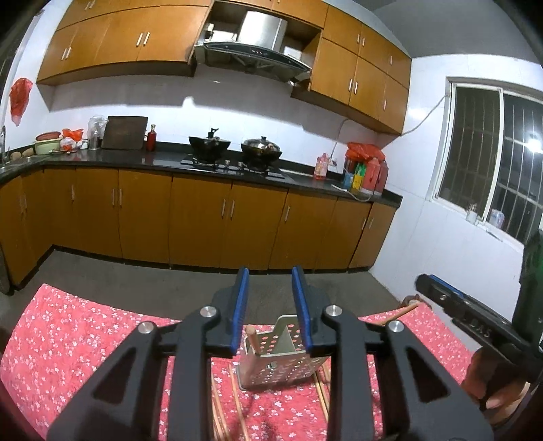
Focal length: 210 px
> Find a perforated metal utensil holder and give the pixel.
(281, 367)
